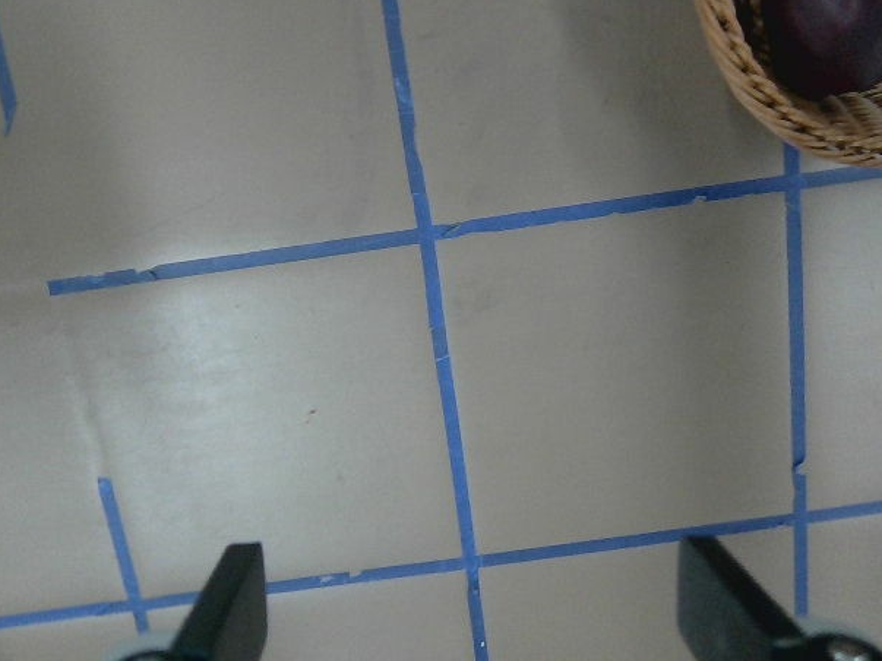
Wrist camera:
Relative to where the gripper currently aims, the maroon apple near 821,3 lies 7.9 inches right and 7.7 inches up.
The scene depth at the maroon apple near 821,3 is 14.0 inches.
